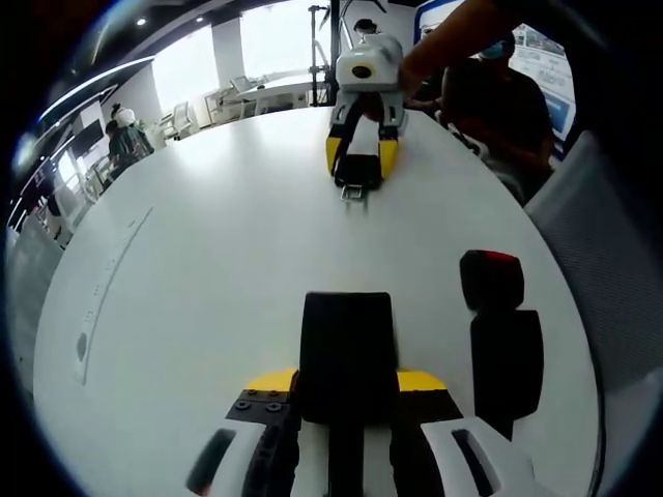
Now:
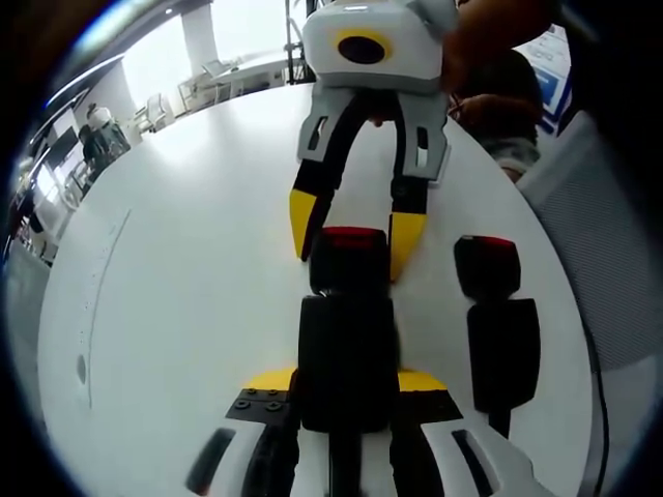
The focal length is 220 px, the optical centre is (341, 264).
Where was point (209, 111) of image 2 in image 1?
[233, 125]
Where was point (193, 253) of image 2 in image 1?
[208, 252]
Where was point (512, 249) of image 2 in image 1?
[516, 263]
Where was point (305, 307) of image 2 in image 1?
[307, 302]
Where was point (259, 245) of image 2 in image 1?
[273, 250]
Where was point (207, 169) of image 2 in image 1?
[228, 178]
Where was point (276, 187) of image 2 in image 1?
[293, 199]
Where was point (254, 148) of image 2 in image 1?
[274, 163]
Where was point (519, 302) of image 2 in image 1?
[522, 313]
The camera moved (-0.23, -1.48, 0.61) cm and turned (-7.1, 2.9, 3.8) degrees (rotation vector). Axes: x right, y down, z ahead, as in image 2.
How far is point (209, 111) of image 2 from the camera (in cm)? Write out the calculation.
Same point in image 1: (233, 125)
Lens distortion: too large to triangulate
Depth ≈ 40.0 cm
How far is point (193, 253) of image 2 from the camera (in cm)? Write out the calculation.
Same point in image 1: (208, 252)
Lens distortion: too large to triangulate
Depth ≈ 17.0 cm
